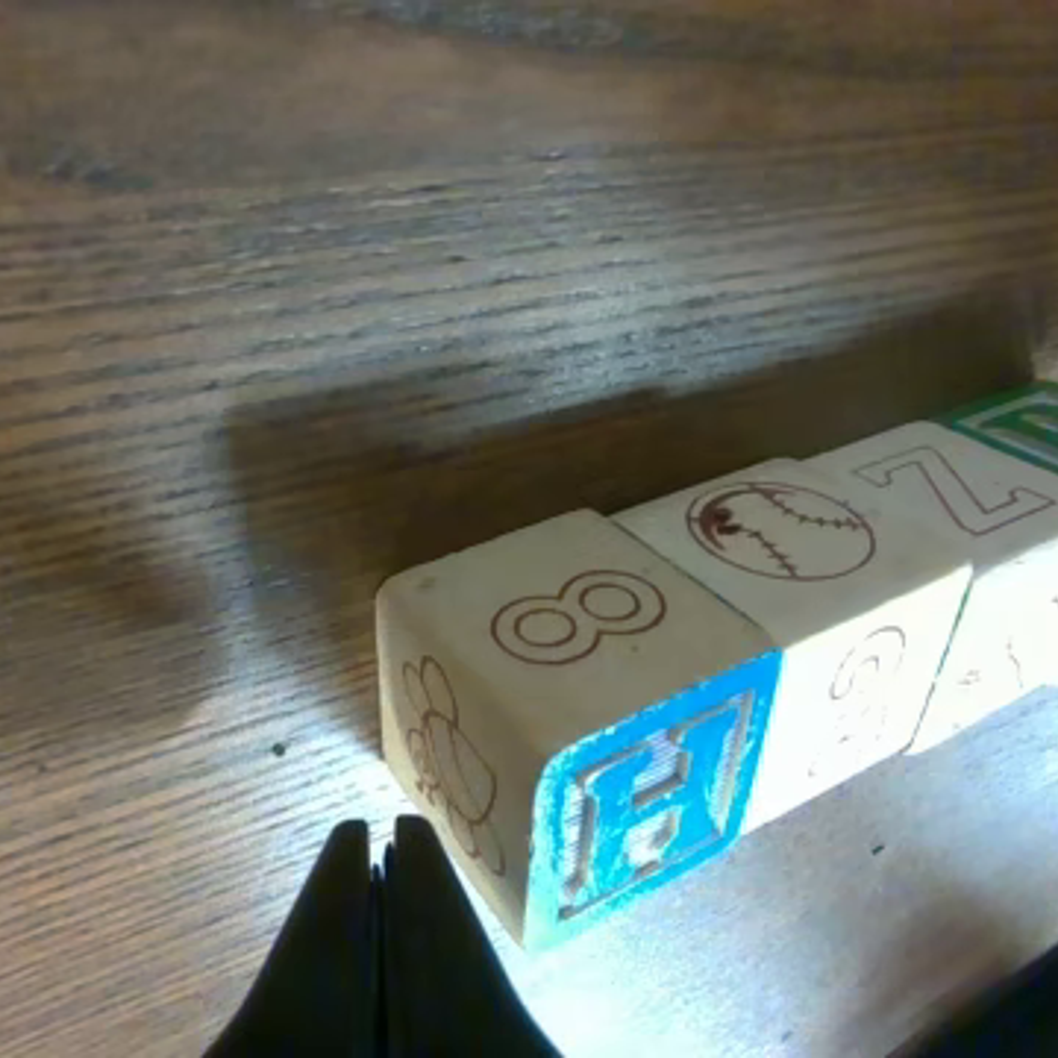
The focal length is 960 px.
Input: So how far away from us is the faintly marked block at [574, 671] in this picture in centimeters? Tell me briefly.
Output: Maybe 9.1 centimetres.
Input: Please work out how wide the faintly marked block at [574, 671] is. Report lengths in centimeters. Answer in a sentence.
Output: I'd put it at 4.1 centimetres.
